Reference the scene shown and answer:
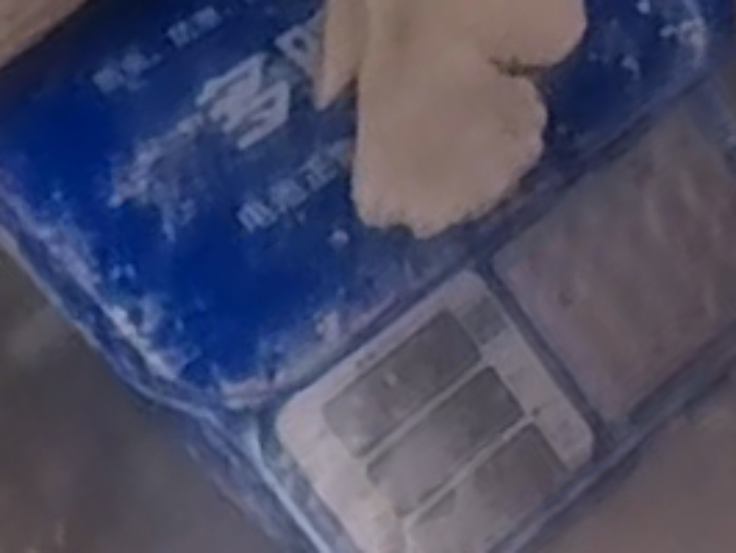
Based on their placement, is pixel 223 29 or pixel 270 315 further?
pixel 223 29

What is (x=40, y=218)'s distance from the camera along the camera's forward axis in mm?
612

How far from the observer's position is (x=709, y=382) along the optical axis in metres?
0.66

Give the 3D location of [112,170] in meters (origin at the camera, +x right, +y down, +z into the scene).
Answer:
(-0.101, -0.042, 0.627)

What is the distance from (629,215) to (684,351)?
0.208ft

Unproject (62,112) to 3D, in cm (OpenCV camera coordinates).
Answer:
(-12.4, -6.7, 64.5)

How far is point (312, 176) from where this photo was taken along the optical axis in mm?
617

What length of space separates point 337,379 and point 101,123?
14.4 centimetres

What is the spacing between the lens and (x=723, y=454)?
65.3cm

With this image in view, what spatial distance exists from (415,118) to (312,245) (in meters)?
0.07

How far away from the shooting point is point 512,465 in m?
0.63

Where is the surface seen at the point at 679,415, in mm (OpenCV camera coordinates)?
(133, 60, 655)

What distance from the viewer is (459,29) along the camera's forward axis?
0.64 meters

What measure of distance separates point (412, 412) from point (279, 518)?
2.59 inches

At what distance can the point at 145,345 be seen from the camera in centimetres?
58.3

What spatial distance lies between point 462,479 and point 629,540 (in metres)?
0.08

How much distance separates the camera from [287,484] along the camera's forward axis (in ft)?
1.97

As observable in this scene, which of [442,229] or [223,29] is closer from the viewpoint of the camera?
[442,229]

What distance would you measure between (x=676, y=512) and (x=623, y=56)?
0.19 meters

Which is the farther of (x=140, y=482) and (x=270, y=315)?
(x=140, y=482)

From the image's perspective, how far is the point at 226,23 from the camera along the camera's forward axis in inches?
26.28
